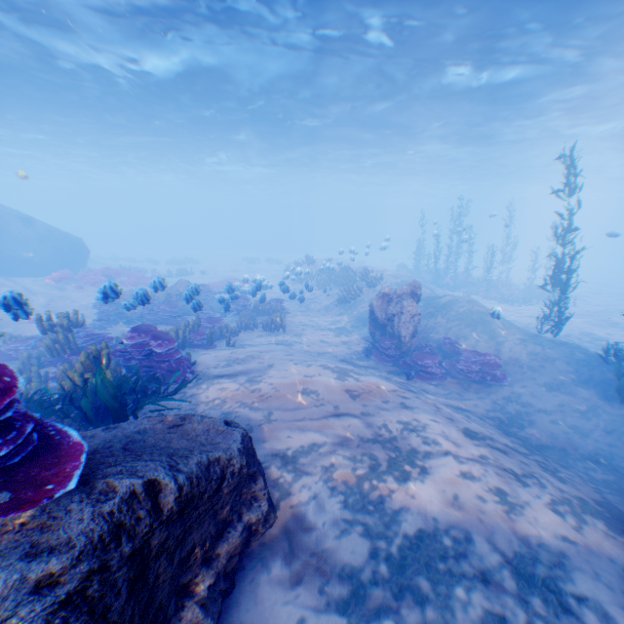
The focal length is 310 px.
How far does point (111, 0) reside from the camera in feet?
37.6

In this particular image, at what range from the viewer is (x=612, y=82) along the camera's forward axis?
54.1ft

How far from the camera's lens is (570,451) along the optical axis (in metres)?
7.00

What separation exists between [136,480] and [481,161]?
139 ft

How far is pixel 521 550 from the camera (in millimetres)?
3234

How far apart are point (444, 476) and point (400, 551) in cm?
133

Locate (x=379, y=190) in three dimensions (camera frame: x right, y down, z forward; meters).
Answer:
(13.41, -24.02, 61.75)

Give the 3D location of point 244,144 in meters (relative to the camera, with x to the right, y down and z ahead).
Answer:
(-6.66, -16.45, 30.69)

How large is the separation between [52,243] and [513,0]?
30.9 metres

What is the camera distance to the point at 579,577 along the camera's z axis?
9.91 ft

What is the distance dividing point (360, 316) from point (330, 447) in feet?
40.5

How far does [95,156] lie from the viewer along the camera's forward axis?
3775 cm

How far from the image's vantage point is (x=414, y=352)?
1101 cm

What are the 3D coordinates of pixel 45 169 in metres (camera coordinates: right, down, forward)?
(-40.60, -21.75, 47.50)

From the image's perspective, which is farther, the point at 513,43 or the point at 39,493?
the point at 513,43

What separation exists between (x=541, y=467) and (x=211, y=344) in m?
10.0

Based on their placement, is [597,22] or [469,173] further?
[469,173]

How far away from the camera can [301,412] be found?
546cm

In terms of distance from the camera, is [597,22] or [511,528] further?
[597,22]

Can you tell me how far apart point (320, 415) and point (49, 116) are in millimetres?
32405

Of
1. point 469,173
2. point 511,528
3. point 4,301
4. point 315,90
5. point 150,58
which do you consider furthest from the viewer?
point 469,173

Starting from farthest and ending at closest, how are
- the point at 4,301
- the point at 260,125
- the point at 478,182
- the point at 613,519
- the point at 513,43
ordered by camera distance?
the point at 478,182, the point at 260,125, the point at 513,43, the point at 4,301, the point at 613,519

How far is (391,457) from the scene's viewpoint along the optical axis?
14.7 ft
